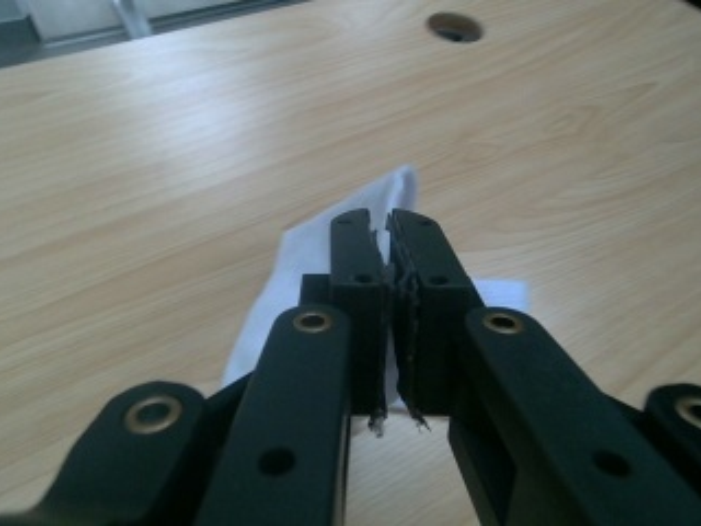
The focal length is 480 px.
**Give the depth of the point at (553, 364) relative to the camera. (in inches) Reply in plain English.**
Around 3in.

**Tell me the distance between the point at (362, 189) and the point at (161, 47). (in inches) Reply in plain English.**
~8in

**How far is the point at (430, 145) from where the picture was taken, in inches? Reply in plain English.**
Estimated at 12in.

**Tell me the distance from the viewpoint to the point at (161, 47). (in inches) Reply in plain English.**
13in or so.

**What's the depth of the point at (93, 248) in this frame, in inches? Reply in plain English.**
9in, roughly.

